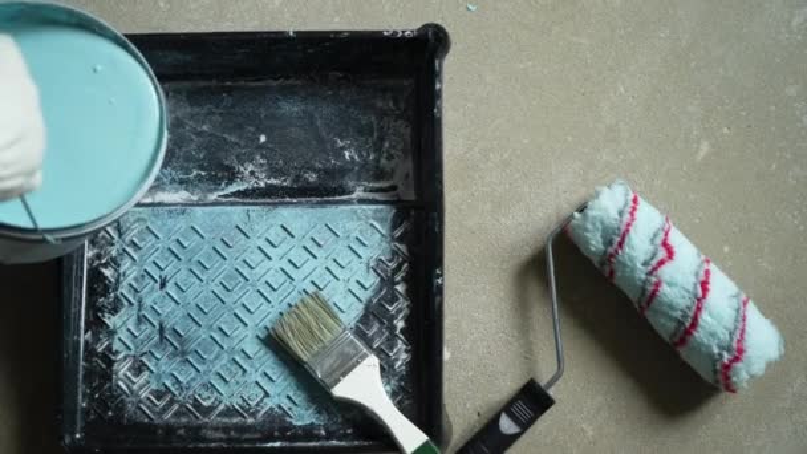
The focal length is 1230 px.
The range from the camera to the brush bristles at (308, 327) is 37.4 inches.
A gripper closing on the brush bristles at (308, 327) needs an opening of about 1.9 inches.
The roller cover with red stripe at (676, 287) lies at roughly 37.9 inches from the camera.
